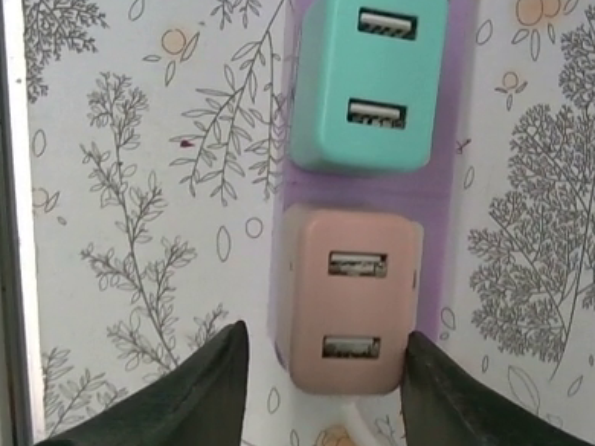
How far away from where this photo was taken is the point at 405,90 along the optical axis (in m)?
0.123

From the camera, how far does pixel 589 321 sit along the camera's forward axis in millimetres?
213

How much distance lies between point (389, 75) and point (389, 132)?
0.037 feet

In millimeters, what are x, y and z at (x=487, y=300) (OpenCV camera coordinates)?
(67, 27, 208)

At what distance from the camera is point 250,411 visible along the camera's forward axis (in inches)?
7.95

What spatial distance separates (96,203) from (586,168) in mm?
167

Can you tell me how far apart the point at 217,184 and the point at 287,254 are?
0.215 ft

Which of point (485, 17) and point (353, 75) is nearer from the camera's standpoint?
point (353, 75)

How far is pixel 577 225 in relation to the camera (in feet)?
0.688

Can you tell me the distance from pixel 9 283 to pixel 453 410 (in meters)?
0.155

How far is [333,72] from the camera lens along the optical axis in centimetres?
12.1

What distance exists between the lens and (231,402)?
0.417 feet

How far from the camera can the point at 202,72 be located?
19.3 cm

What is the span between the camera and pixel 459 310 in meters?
0.207

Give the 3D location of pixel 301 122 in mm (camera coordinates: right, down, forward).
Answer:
(1, -22, 136)

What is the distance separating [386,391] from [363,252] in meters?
0.031

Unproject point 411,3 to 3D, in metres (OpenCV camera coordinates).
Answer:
(0.023, -0.044, 0.122)

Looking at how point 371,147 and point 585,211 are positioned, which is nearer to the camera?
point 371,147

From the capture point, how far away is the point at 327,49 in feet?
0.398

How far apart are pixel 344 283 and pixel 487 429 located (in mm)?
50

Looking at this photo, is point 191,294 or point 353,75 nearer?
point 353,75
